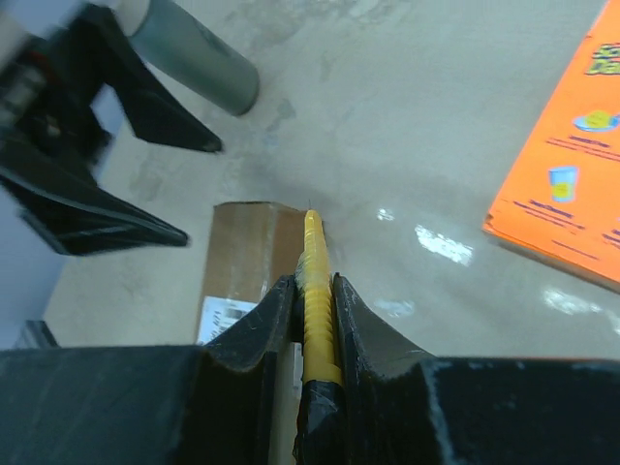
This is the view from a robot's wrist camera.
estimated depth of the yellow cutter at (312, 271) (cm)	13.7
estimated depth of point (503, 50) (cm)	29.5
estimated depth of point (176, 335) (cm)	44.6
